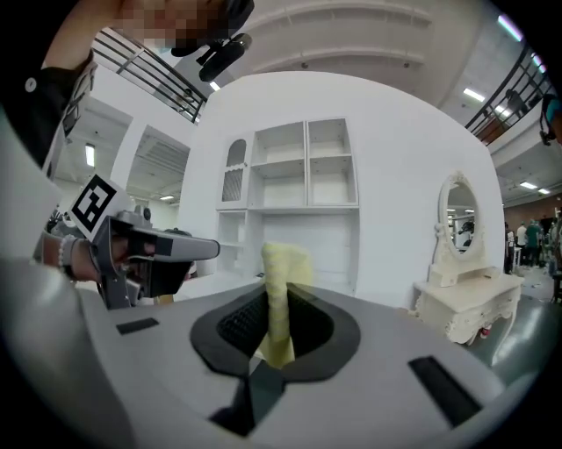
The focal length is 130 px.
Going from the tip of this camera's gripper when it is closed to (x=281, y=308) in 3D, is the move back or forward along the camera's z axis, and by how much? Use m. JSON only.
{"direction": "back", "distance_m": 0.019}

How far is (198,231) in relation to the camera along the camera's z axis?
54.40 inches

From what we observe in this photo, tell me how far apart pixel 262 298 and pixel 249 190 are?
89.2 centimetres

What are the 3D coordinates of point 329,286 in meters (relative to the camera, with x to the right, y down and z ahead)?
(0.317, 0.437, 0.789)

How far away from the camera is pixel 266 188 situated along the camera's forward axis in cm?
112.5

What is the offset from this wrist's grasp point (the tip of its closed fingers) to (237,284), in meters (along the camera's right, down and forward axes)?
(-0.282, 0.372, 0.690)

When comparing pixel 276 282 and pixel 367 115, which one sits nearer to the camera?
pixel 276 282

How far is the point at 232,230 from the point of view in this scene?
1.116 metres

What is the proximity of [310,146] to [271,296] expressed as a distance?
114.3 centimetres

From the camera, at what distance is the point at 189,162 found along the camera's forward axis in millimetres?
1650

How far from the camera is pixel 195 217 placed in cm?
143.2

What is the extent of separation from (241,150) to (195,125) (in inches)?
68.29

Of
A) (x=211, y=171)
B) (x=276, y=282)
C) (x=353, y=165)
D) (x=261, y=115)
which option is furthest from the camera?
(x=211, y=171)

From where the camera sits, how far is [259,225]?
1.046 m

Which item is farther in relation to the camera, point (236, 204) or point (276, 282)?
point (236, 204)

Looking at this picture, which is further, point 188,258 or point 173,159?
point 173,159

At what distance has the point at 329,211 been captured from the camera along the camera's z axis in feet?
2.712

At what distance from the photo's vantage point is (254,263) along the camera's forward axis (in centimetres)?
96.3

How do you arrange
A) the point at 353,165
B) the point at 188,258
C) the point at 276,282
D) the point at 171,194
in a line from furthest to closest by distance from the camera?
1. the point at 171,194
2. the point at 353,165
3. the point at 188,258
4. the point at 276,282

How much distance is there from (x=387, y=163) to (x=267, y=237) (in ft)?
3.742

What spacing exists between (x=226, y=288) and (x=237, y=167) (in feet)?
2.785

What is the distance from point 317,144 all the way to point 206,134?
1614mm

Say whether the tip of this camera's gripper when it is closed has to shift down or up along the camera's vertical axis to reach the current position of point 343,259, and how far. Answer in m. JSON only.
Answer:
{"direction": "down", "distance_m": 0.228}

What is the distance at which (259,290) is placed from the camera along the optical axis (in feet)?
0.292

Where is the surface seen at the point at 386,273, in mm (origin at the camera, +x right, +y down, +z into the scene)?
(750, 379, 759)

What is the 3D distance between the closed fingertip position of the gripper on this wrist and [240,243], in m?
0.846

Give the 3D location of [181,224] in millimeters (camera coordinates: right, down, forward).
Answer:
(-1349, 65, 1536)
